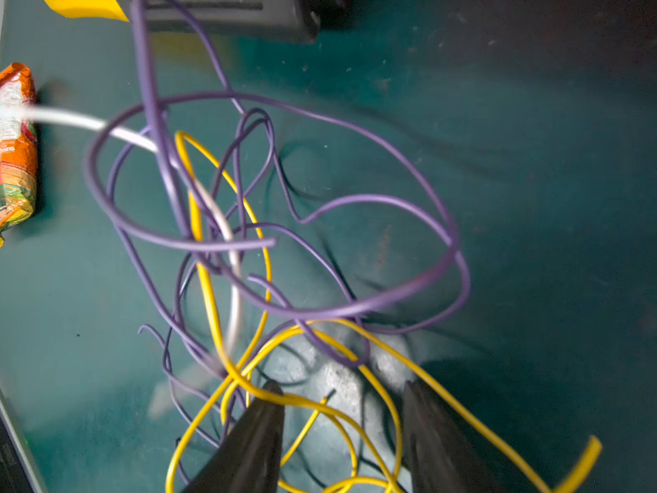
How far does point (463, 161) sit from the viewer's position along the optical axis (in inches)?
3.76

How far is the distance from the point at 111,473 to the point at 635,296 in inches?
12.05

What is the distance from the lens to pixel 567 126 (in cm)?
8.1

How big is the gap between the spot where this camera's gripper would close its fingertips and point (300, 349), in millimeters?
35

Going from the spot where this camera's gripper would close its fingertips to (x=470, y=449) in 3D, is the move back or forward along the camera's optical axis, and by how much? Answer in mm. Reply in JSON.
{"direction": "back", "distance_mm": 30}

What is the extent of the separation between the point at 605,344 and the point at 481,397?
1.47 inches

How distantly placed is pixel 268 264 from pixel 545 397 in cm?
11.5

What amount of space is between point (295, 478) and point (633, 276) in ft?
0.469

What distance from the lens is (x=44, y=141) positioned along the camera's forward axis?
301 mm

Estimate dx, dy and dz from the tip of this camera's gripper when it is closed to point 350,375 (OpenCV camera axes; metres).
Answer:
(0.005, 0.001, 0.018)

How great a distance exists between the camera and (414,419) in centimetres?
8.3

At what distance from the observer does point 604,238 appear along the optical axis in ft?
0.249

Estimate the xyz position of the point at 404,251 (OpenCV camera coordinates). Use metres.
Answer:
(0.029, 0.002, 0.105)

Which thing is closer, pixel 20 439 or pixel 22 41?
pixel 20 439

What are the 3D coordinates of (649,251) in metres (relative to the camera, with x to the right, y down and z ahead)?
(0.087, 0.001, 0.071)

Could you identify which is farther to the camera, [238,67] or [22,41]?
[22,41]

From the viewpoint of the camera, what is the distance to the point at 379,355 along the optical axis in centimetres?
10.8

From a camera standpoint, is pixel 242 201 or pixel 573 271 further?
pixel 242 201

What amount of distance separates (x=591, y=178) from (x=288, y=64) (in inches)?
5.20

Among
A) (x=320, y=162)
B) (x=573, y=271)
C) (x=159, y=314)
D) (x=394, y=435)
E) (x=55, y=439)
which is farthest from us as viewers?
(x=55, y=439)

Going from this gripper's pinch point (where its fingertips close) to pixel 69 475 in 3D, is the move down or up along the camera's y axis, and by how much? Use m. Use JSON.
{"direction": "down", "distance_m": 0.126}

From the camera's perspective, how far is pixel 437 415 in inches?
2.98

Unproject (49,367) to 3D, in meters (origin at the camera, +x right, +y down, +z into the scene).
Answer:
(-0.258, 0.104, 0.271)

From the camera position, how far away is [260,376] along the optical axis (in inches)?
5.46

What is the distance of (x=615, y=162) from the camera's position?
75 millimetres

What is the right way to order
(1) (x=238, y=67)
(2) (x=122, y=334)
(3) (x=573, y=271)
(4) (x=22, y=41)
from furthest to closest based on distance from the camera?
(4) (x=22, y=41) > (2) (x=122, y=334) > (1) (x=238, y=67) > (3) (x=573, y=271)

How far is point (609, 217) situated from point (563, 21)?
0.059 meters
